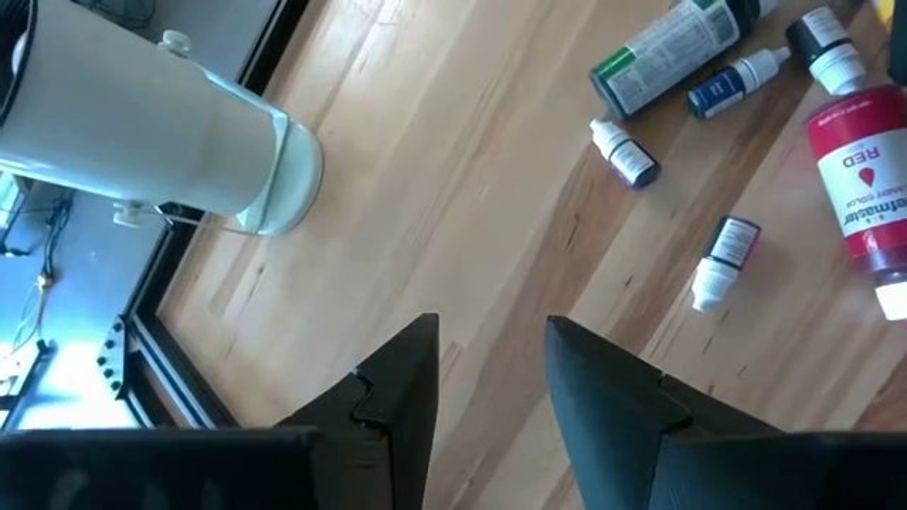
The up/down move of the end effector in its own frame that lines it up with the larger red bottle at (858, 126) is 0.04 m up.
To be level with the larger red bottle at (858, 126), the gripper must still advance 0.10 m.
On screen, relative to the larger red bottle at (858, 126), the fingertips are lower.
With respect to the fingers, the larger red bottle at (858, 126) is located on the right.
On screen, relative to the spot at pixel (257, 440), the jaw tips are higher.
